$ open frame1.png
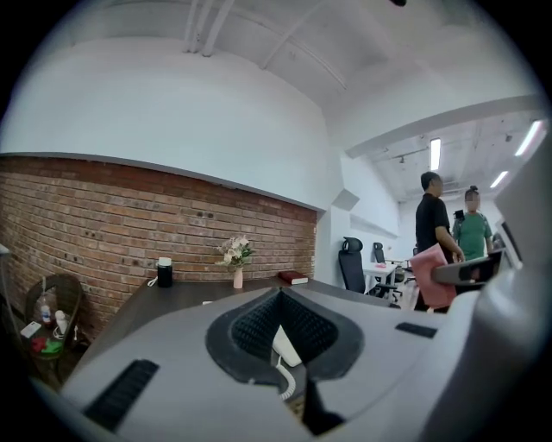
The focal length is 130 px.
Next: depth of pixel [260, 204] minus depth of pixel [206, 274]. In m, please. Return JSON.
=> {"answer_m": 0.28}
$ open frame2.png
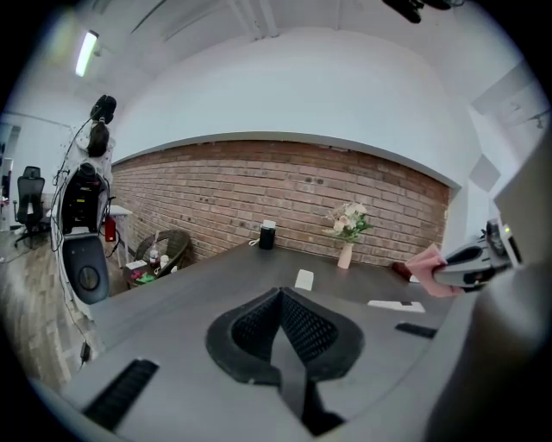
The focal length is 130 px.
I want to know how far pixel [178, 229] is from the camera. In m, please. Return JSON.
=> {"answer_m": 1.00}
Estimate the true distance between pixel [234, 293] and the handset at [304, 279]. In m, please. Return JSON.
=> {"answer_m": 0.20}
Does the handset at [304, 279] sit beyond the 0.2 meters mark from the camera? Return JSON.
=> {"answer": true}
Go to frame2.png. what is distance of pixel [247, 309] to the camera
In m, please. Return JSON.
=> {"answer_m": 0.07}
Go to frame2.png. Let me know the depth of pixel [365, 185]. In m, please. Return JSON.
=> {"answer_m": 0.70}
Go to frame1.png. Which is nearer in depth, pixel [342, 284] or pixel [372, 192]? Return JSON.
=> {"answer": "pixel [342, 284]"}
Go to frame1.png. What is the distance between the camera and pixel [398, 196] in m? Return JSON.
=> {"answer_m": 4.09}
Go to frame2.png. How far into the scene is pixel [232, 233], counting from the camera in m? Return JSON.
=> {"answer_m": 0.88}
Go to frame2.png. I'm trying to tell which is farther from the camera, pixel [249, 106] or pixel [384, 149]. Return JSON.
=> {"answer": "pixel [249, 106]"}
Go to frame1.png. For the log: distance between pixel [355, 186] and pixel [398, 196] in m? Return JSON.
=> {"answer_m": 4.82}
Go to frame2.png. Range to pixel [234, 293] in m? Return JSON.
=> {"answer_m": 0.29}
